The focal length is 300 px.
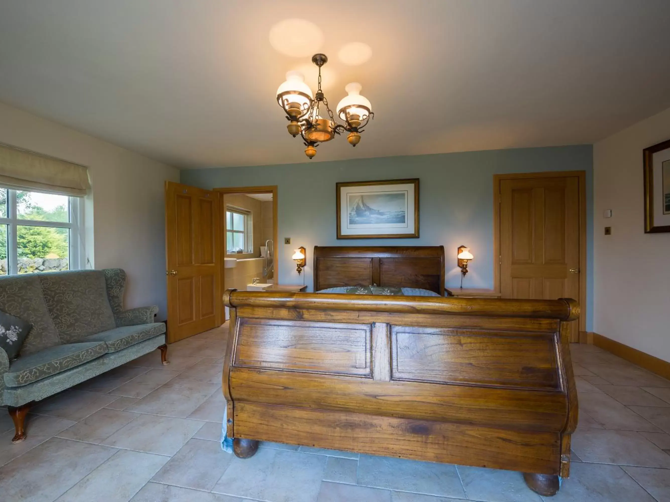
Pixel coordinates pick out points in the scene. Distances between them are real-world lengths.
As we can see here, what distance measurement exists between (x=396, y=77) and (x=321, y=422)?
7.31 feet

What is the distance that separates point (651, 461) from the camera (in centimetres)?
173

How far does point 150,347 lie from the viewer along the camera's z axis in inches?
112

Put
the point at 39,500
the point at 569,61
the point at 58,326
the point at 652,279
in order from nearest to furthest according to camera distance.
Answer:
the point at 39,500
the point at 569,61
the point at 58,326
the point at 652,279

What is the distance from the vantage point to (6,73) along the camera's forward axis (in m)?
2.00

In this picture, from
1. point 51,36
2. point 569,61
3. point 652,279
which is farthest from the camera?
point 652,279

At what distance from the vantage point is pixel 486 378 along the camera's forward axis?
1385mm

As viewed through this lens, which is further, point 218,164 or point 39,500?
point 218,164

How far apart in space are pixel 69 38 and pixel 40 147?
162 cm

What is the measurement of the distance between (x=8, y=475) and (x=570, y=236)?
527cm

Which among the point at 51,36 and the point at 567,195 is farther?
the point at 567,195

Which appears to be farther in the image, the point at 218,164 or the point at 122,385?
the point at 218,164

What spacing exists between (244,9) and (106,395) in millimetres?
2914

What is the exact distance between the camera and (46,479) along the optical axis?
59.2 inches

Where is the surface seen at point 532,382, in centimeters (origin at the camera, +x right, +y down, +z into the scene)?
(86, 58, 136)

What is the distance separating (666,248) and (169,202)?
16.8ft

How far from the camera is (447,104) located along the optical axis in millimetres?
2582

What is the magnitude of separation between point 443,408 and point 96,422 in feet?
7.40

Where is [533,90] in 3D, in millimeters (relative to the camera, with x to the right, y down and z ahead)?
(1504, -1221, 2371)

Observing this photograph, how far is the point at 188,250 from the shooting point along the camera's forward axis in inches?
157

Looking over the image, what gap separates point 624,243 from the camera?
3335 millimetres

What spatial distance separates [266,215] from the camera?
26.0 feet

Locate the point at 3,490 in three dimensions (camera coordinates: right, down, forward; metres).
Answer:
(-1.62, 1.17, 1.42)
